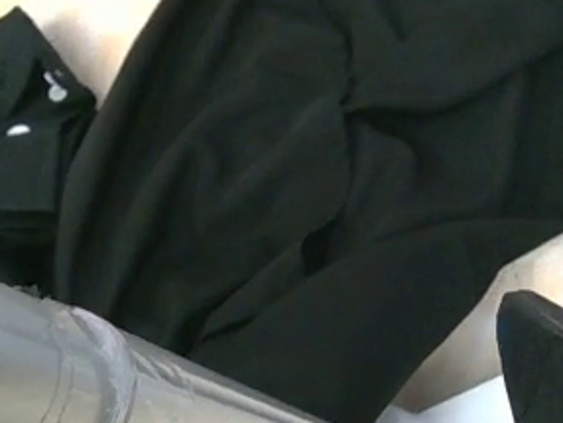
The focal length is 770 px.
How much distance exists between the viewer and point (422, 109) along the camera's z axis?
36.6 cm

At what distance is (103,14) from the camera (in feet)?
1.624

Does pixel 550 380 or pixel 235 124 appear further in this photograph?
pixel 235 124

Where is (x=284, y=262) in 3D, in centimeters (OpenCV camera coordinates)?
(0.1, 2.2, 32.9)

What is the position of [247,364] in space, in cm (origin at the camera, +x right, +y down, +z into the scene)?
(-1.3, 6.0, 30.2)

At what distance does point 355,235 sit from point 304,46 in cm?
13.1

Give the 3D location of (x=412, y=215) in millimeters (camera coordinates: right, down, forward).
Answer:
(55, 2, 327)

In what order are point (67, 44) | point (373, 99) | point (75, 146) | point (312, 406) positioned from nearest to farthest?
point (312, 406), point (373, 99), point (75, 146), point (67, 44)

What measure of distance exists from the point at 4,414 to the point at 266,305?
8.39 inches

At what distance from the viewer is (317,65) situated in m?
0.404

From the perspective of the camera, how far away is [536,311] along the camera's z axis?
0.131m

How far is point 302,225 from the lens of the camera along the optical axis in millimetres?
346

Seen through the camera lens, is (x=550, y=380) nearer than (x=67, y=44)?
Yes

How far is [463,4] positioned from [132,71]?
0.173 m

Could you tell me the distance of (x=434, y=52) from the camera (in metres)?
0.379

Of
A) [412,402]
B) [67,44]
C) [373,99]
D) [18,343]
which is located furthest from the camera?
[67,44]

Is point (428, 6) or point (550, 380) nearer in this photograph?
point (550, 380)

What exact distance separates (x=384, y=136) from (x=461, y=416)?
13.0cm

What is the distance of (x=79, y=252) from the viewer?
1.164 ft

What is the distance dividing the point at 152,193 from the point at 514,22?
192 millimetres

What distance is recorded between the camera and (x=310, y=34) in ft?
1.362

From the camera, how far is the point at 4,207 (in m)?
0.356

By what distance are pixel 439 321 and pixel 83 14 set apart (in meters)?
0.326
